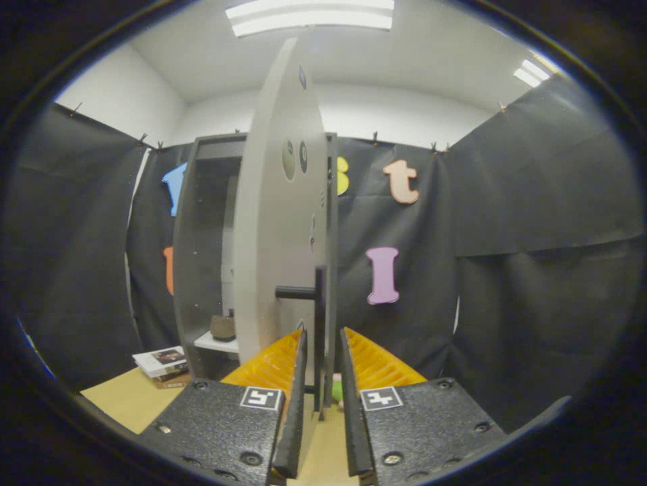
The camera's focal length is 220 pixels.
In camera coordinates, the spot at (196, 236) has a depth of 20.4 in.
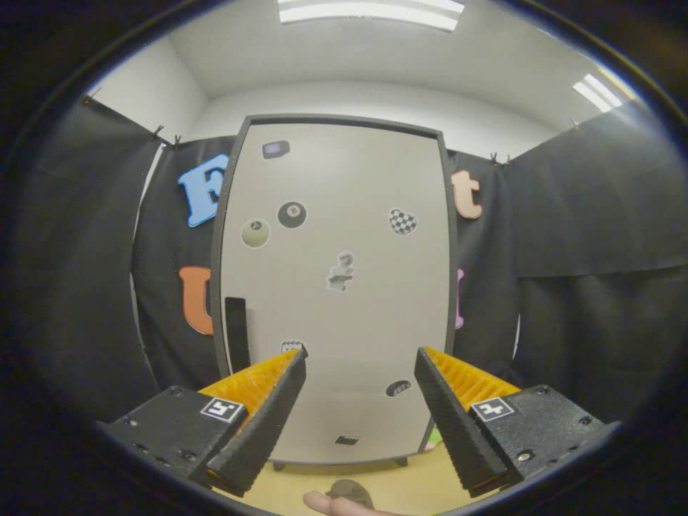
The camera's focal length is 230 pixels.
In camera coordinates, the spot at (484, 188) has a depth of 40.0 in.
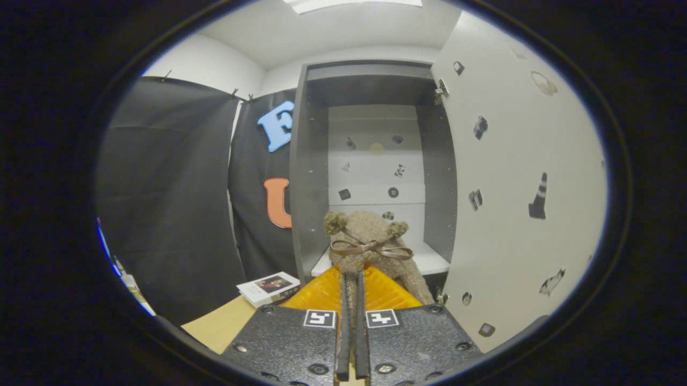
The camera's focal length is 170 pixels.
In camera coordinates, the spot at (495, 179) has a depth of 7.6 in.
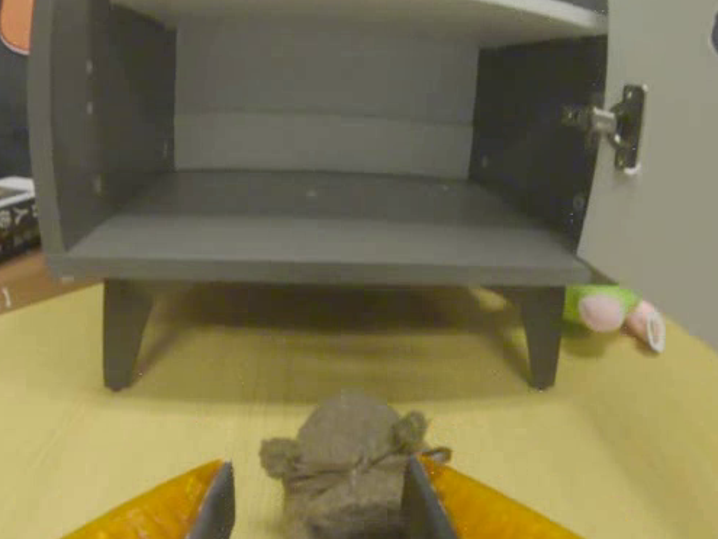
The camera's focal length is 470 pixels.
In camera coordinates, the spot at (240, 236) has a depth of 11.3 in.
